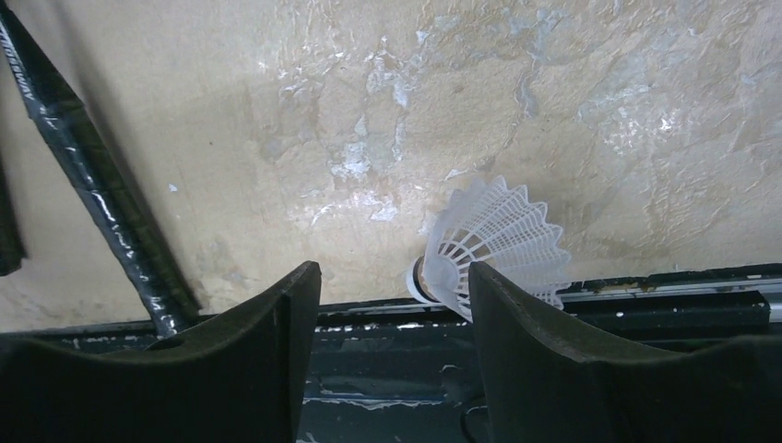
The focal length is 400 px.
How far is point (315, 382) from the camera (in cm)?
29.1
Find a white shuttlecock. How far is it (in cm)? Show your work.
Location: (492, 230)
Opposite edges: (433, 227), (565, 280)
Size in the image = sqrt((565 - 433)^2 + (280 - 227)^2) = 142 px
Real size ≈ 7.3 cm
Depth = focal length * real size / size in the image = 400 * 7.3 / 142 = 20.6 cm
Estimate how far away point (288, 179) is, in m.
0.223
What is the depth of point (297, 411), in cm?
11.4
